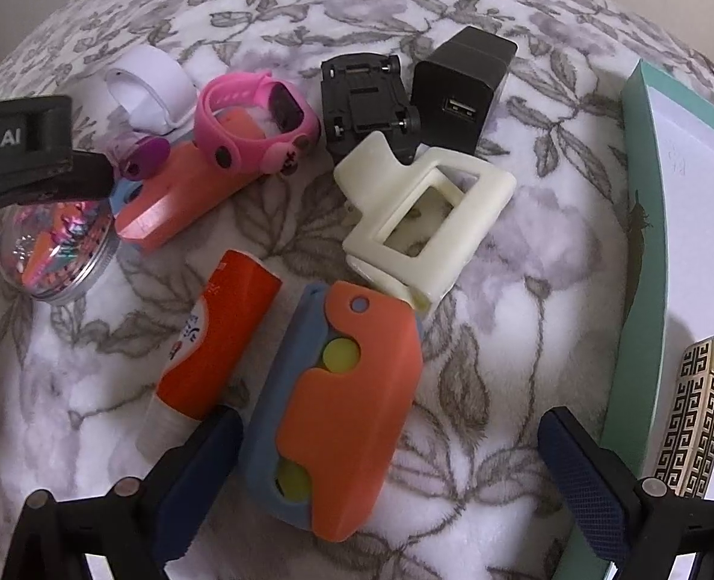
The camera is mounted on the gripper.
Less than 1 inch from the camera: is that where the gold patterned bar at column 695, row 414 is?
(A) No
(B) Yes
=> (A)
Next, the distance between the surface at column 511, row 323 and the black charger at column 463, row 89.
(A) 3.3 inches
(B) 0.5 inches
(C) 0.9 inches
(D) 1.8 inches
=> (A)
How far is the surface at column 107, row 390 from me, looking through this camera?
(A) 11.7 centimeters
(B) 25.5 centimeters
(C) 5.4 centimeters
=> (A)
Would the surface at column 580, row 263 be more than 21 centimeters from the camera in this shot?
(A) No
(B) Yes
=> (A)
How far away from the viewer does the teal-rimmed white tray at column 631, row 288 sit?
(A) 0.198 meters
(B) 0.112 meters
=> (B)
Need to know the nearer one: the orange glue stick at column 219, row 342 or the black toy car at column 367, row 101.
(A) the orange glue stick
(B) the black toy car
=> (A)
